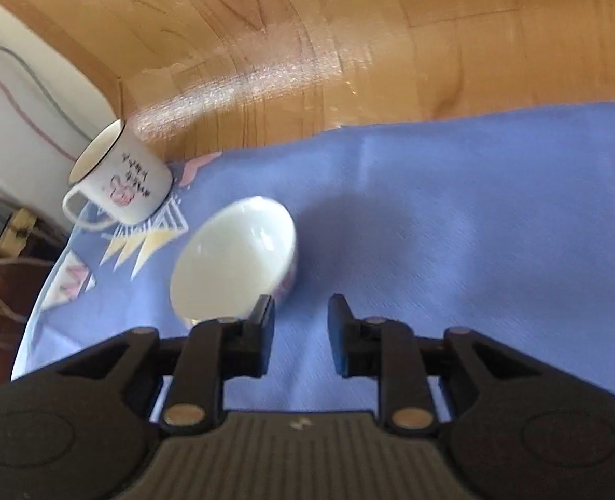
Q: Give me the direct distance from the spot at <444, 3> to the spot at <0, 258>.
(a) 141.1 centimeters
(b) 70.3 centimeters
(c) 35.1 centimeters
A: b
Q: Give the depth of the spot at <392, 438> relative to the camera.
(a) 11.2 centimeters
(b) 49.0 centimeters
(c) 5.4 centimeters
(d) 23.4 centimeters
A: c
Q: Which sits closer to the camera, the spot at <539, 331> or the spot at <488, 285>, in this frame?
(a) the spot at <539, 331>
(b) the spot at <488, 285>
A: a
